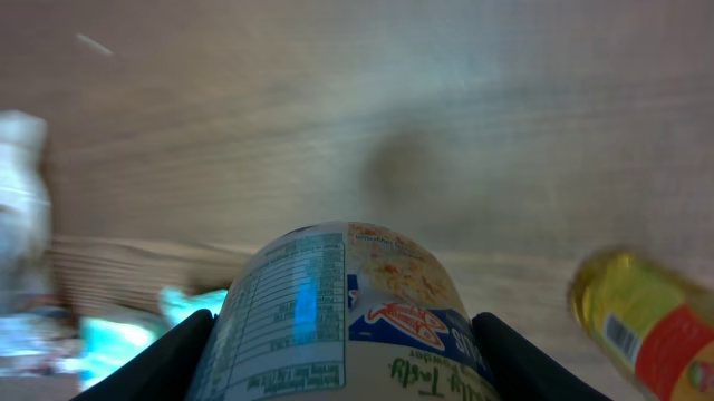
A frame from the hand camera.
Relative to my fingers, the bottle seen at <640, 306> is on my right.
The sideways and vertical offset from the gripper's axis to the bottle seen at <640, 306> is 16 cm to the right and 7 cm down.
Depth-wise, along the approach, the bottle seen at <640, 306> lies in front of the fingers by 9 cm.
